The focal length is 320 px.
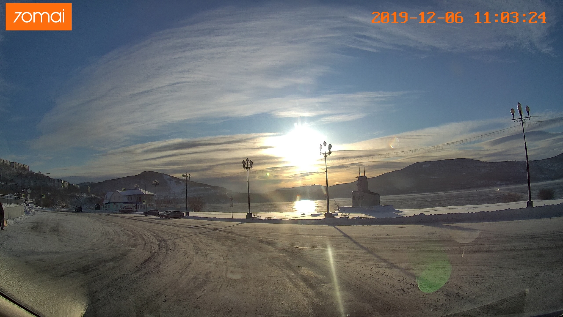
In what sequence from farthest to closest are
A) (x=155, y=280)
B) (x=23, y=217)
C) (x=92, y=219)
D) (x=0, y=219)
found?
(x=92, y=219) → (x=23, y=217) → (x=0, y=219) → (x=155, y=280)

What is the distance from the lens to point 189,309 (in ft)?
20.0

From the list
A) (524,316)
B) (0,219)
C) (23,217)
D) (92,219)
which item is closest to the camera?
(524,316)

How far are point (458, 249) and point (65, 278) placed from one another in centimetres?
1211

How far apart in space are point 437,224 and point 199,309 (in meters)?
19.9

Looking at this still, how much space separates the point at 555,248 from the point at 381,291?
732 centimetres

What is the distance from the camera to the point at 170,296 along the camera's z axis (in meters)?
6.87

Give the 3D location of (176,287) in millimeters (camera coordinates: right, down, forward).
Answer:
(-2504, 3072, 7570)

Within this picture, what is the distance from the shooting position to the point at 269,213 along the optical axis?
58656 mm

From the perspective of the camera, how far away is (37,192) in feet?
249

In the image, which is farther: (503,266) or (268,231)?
(268,231)

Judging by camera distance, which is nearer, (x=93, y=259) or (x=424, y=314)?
(x=424, y=314)

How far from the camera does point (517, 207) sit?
31844 millimetres

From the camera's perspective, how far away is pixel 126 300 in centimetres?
660

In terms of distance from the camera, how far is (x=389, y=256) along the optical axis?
10664 mm

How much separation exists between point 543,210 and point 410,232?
11.9 m

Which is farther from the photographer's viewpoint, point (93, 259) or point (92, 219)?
point (92, 219)

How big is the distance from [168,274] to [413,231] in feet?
44.2

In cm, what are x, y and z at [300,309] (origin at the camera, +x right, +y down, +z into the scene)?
(36, 282, 598)

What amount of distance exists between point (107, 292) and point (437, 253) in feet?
32.0

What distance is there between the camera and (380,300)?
20.8 feet

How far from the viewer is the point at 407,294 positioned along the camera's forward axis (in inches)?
261

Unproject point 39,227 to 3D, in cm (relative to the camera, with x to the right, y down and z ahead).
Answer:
(-1754, 498, 2312)
